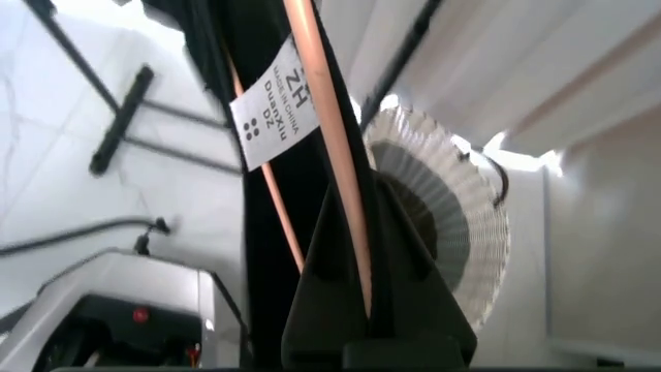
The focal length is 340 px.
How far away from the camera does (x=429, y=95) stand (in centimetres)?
116.9

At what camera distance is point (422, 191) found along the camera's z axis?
0.99 meters

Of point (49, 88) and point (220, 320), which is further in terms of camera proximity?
point (49, 88)

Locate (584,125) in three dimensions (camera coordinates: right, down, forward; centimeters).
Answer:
(88.0, -20.6, 112.2)

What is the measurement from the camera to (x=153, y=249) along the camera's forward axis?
3.378 feet

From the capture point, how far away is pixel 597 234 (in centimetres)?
113.7

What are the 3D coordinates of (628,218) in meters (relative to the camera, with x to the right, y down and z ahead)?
(0.973, 0.106, 1.055)

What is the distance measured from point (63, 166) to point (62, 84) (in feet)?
0.96

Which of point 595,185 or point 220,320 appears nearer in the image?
point 220,320

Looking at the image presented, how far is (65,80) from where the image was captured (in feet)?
3.62

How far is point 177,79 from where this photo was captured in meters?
1.19

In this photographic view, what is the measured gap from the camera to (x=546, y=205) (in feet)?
4.40

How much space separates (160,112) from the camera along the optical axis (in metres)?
1.15

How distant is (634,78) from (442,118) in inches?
21.09

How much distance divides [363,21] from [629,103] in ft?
2.79

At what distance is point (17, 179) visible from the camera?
1001mm

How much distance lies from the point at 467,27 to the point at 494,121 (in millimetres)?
413

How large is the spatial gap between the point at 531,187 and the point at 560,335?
550 millimetres

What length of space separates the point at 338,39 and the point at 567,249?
113.0 centimetres

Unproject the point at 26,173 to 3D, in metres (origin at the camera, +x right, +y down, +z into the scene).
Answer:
(-0.923, -0.039, 1.010)
